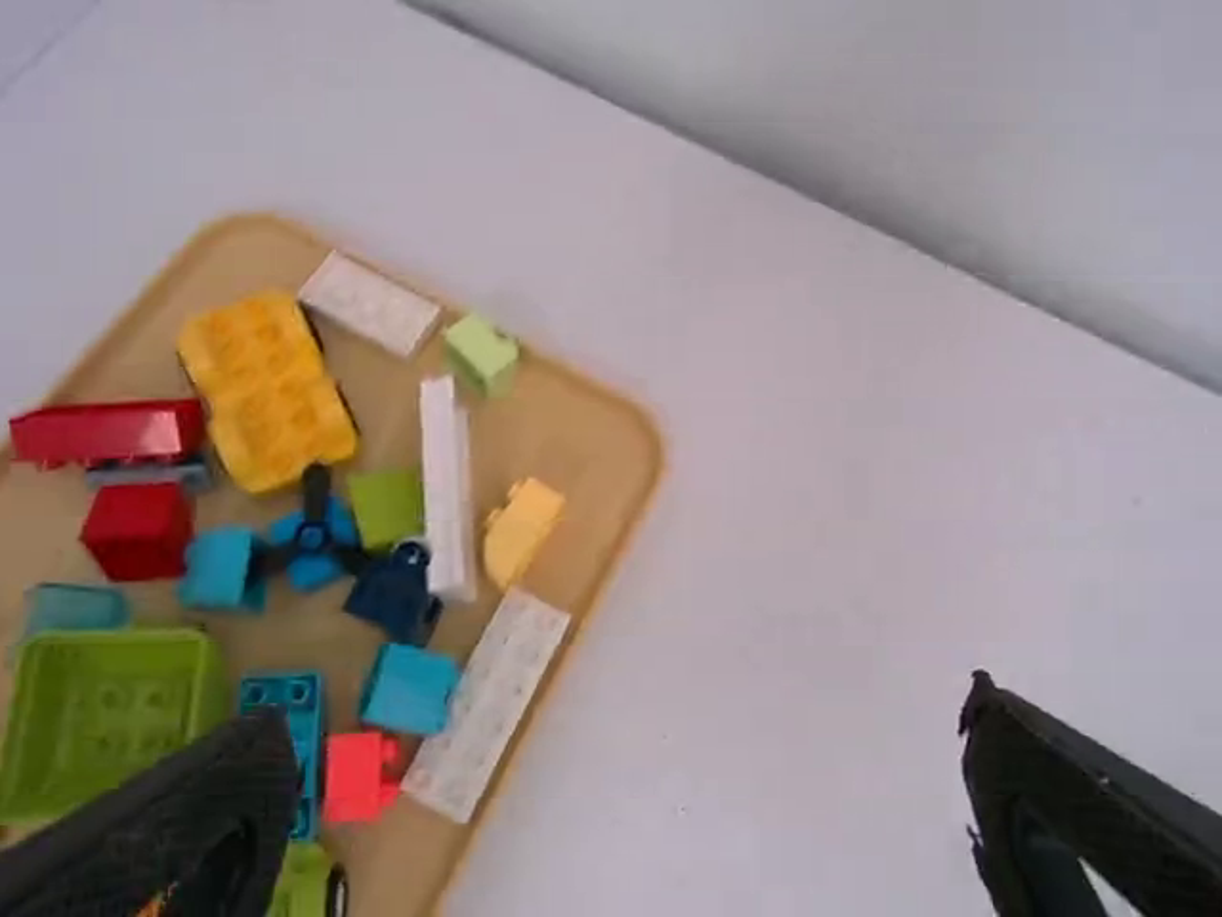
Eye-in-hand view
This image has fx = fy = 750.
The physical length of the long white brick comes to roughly 9.6 cm.
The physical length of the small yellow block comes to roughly 4.8 cm.
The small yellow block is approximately 2.7 cm in width.
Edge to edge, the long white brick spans 3.0 cm.
